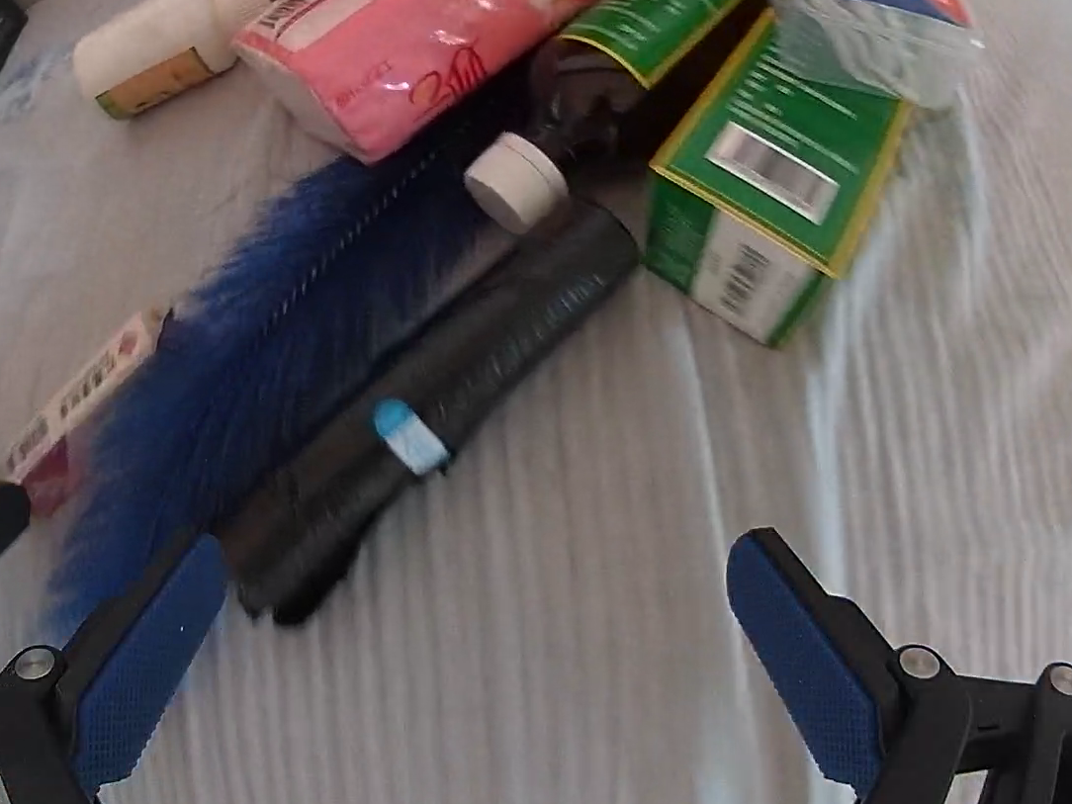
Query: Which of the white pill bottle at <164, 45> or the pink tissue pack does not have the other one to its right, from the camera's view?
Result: the pink tissue pack
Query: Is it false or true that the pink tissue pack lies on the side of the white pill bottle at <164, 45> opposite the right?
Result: false
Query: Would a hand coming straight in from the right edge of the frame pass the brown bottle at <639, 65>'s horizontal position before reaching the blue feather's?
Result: yes
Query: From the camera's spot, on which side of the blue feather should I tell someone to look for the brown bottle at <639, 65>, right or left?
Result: right
